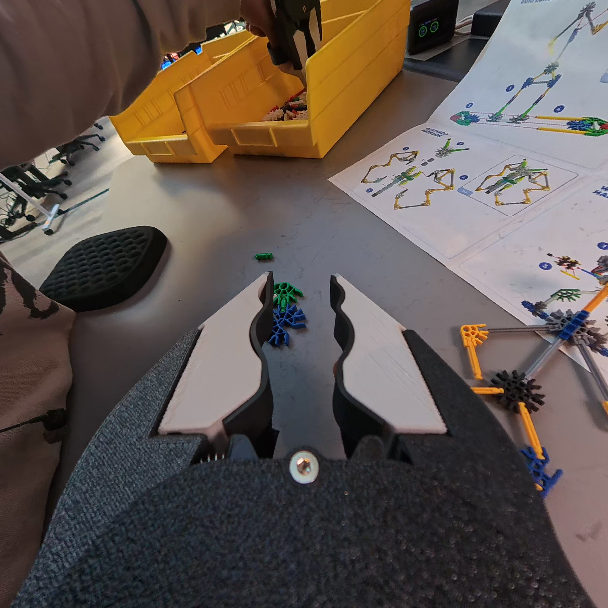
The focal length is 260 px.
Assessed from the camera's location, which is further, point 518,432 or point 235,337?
point 518,432

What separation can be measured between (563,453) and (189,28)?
1.732 ft

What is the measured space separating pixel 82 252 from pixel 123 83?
0.703 feet

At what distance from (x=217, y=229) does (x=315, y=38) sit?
13.34 inches

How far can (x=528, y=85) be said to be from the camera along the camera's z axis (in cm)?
25.4

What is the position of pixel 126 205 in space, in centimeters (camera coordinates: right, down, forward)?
(-31.3, -17.4, 44.9)

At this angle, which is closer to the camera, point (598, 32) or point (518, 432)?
point (518, 432)

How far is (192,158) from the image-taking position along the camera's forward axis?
44.5 centimetres

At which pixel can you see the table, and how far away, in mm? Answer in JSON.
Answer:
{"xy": [230, 204], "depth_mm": 348}

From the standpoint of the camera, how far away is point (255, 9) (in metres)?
0.334

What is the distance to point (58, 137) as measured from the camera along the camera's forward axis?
270mm

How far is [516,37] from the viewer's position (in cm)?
26.3

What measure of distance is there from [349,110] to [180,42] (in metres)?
0.227

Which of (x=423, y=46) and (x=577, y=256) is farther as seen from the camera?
(x=423, y=46)

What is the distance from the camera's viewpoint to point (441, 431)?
0.205 ft

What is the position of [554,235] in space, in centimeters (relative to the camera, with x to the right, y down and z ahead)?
(18.3, -5.0, 18.6)

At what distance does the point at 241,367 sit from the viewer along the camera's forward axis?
0.260 feet

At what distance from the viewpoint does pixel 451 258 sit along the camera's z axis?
20.1cm
